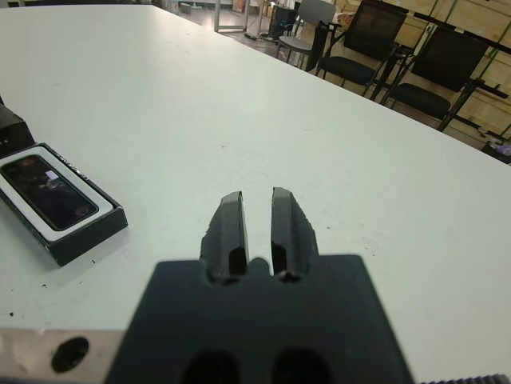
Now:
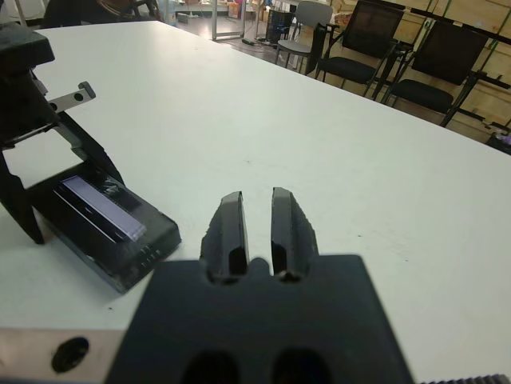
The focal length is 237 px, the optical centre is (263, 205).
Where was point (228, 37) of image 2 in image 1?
[231, 30]
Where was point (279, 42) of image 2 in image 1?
[281, 38]
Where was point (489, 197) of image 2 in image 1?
[471, 197]
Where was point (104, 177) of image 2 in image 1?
moved
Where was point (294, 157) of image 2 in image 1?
[277, 146]
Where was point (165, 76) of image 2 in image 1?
[154, 59]
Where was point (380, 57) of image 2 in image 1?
[380, 59]
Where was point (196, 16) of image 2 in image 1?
[199, 7]
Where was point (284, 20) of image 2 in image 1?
[288, 17]
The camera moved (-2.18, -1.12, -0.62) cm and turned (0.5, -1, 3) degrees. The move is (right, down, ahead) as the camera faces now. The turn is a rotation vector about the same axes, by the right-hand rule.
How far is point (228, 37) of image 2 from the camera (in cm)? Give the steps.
Same point in image 1: (231, 30)
Lens distortion: small
Without the rotation = (231, 30) rotated by (-0.5, 1, -3) degrees = (226, 35)
Parallax in x = 226 - 228 = -2 px, too small to triangulate
Depth ≈ 306.9 cm
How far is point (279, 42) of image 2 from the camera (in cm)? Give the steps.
Same point in image 1: (281, 38)
Lens distortion: small
Without the rotation = (281, 38) rotated by (-0.5, 1, -3) degrees = (276, 40)
Parallax in x = 276 - 279 = -3 px, too small to triangulate
Depth ≈ 194.2 cm
